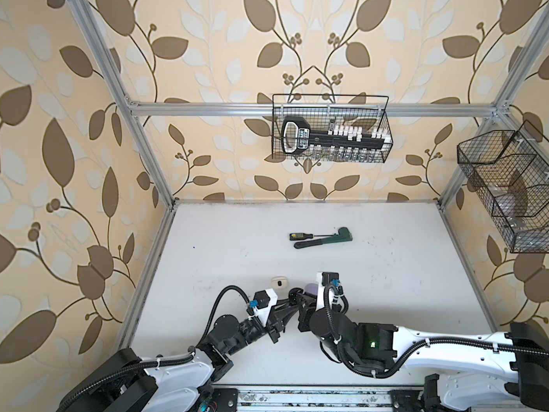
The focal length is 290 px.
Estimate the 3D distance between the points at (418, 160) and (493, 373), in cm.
84.1
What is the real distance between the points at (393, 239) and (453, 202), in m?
0.344
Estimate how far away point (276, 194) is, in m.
1.235
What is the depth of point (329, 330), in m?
0.498
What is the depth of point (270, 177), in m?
1.173
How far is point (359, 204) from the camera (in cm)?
122.2
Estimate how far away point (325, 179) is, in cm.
117.4
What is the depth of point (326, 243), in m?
1.087
